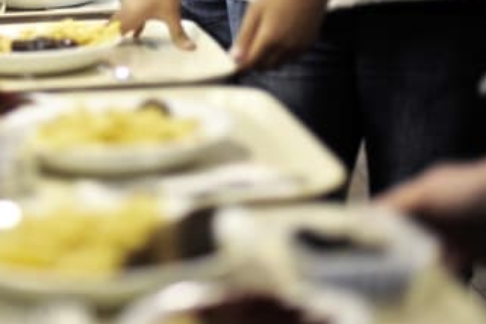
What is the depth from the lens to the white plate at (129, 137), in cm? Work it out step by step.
Edge pixels: (29, 148), (231, 128)
Physical span across the line of sight ≈ 22.4 cm
Span in pixels = sqrt((231 - 29)^2 + (148 - 128)^2) = 203 px
Focal length ≈ 1330 px
Distance = focal length * physical span / span in pixels = 1330 * 22.4 / 203 = 146.8 cm
